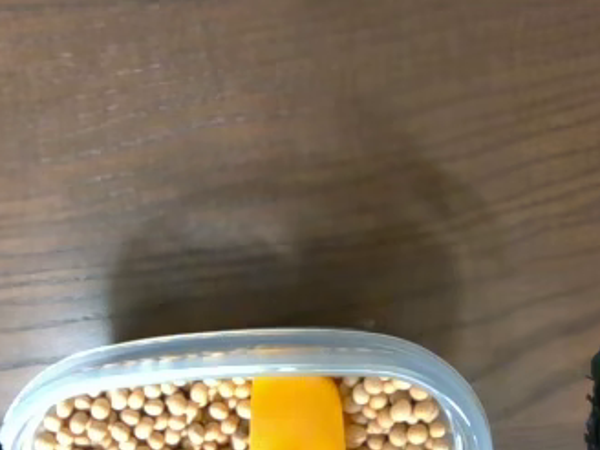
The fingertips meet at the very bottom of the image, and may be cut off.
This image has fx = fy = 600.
With respect to the gripper tips, the lateral displacement of the bright yellow scoop is 9 millimeters to the right.
Along where the gripper points, the separation between its tips and the bright yellow scoop is 72 millimeters.
